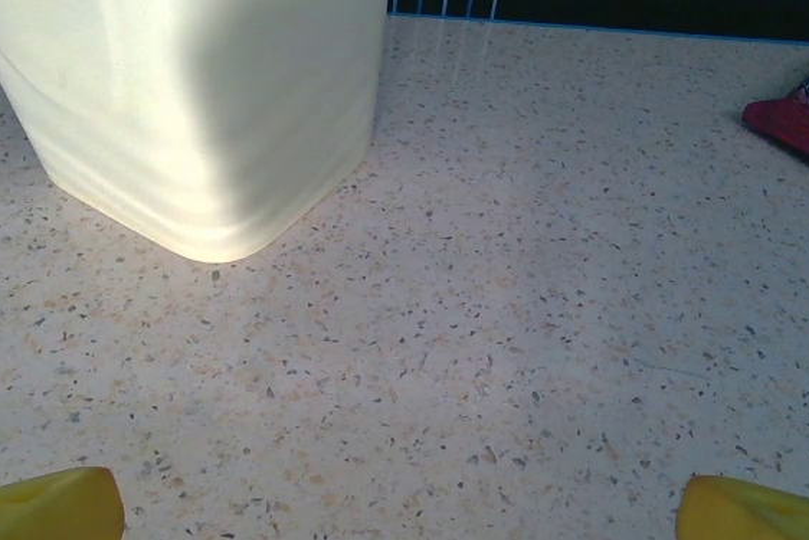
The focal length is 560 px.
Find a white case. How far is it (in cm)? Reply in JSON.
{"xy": [193, 94], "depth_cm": 16.8}
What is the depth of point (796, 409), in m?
0.198
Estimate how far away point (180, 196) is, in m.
0.198
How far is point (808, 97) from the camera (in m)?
0.298
